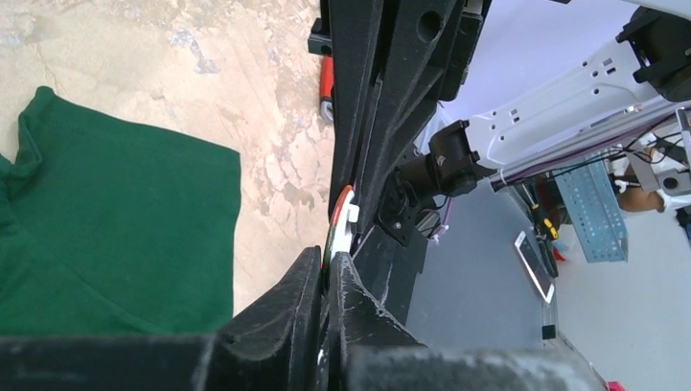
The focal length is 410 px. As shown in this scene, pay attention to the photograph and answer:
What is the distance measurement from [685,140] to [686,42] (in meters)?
0.37

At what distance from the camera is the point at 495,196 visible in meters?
0.90

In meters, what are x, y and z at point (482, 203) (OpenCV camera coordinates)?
(0.279, 0.017, 0.839)

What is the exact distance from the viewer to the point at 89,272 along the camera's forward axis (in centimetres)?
30.2

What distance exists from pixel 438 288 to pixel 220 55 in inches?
17.29

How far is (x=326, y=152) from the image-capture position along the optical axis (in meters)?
0.55

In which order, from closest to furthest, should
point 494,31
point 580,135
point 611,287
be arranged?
point 494,31 < point 580,135 < point 611,287

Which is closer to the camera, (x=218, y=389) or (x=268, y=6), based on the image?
(x=218, y=389)

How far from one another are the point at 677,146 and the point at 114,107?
0.94 meters

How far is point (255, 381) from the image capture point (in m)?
0.04

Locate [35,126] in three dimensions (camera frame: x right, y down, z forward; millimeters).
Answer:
(-231, -52, 306)

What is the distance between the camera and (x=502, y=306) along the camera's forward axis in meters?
0.75

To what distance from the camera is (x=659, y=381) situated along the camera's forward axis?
82.83 inches

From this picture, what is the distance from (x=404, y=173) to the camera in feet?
2.03

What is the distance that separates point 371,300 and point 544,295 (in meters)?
0.92

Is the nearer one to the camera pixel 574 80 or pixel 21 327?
pixel 21 327

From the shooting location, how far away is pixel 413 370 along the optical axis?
1.25 inches
